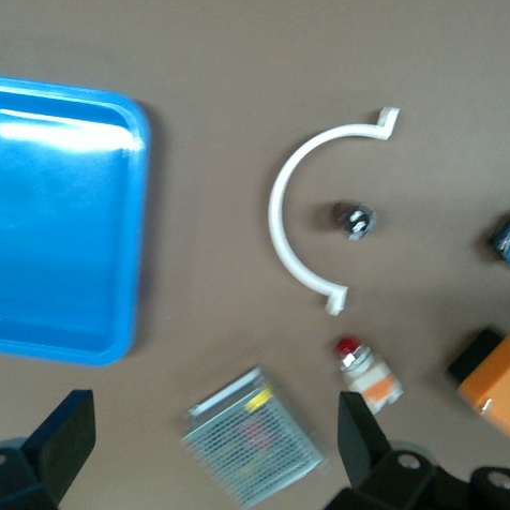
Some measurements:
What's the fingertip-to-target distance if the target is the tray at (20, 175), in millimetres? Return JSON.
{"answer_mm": 353}
